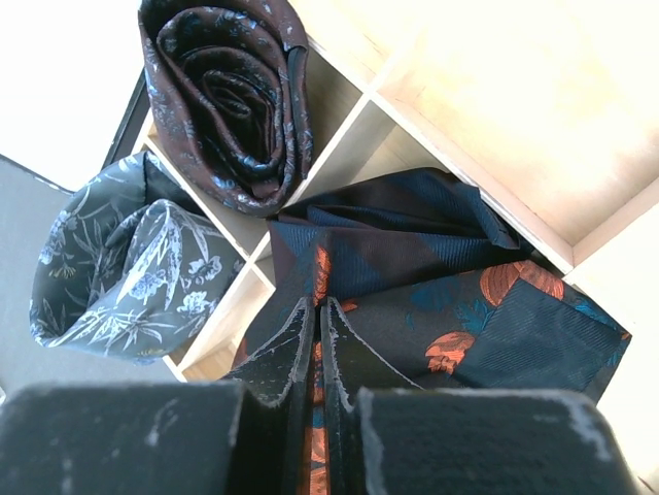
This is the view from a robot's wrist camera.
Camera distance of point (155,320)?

Approximately 0.225 meters

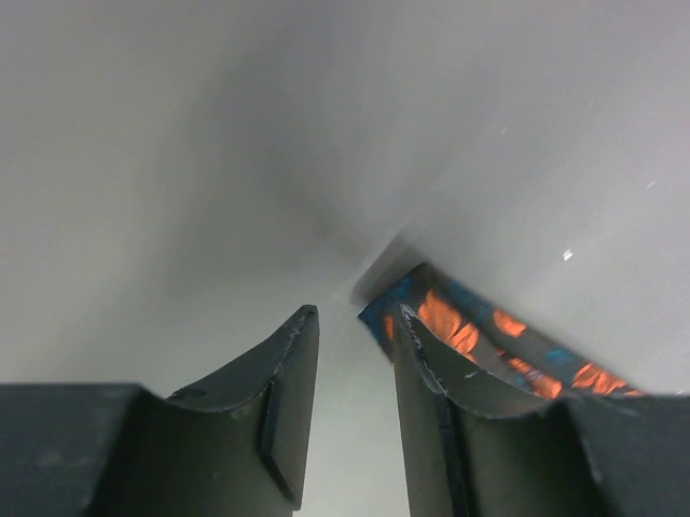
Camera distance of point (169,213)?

Approximately 0.148 meters

